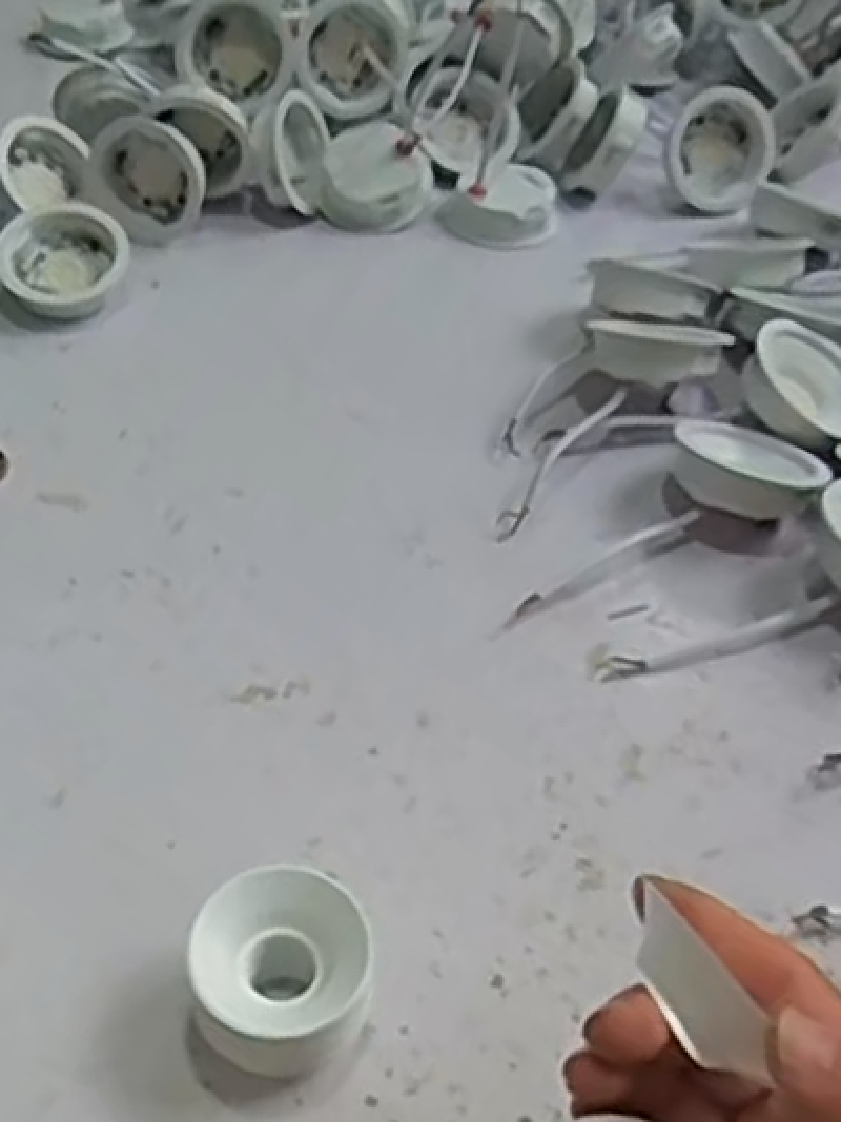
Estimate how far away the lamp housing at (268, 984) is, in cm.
41.7
